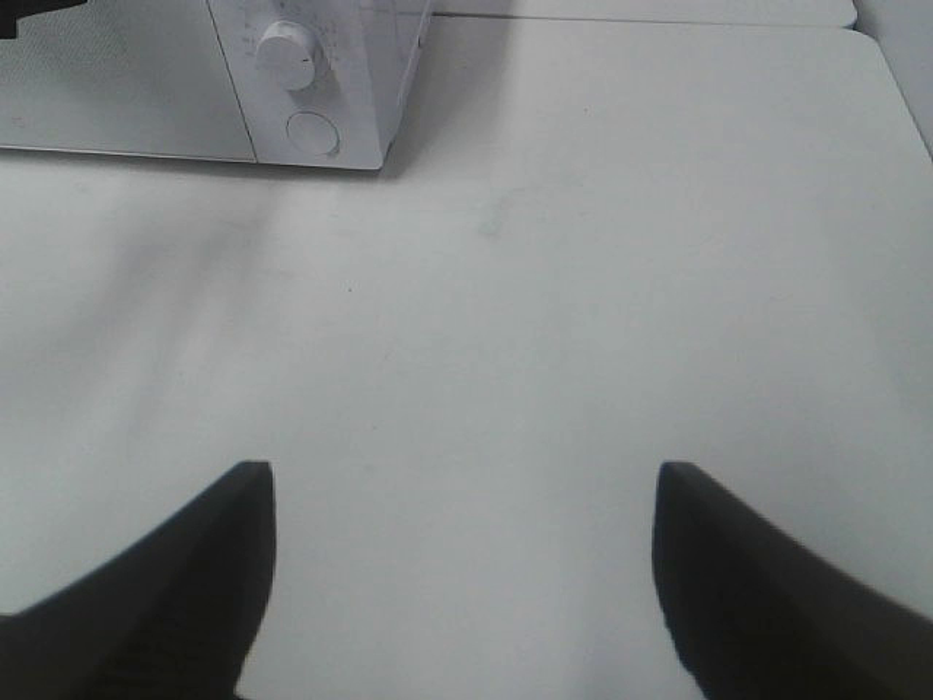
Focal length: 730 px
Operator: If you stood in front of the camera looking at it, would the round button at pixel (315, 137) be on your left?
Robot: no
Operator: If the microwave at pixel (248, 80) were knocked straight sideways toward the closer of the photo's left and right edges, which edge would it head for, left or right?
Robot: left
